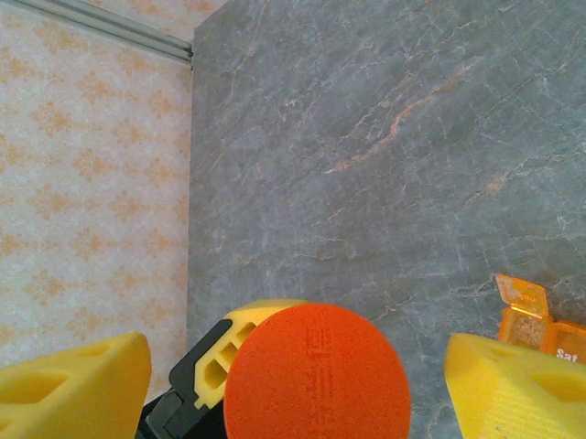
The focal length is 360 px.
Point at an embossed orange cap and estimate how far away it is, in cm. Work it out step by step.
Pixel: (316, 372)
Edges: (229, 371), (404, 371)
Apparent size = 404 − 229 = 175 px
Actual size ≈ 4.7 cm
Distance = focal length × actual size ÷ apparent size = 360 × 4.7 ÷ 175 = 9.7 cm
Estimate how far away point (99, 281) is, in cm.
65.4
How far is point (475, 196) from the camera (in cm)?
29.7
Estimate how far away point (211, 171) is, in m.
0.625
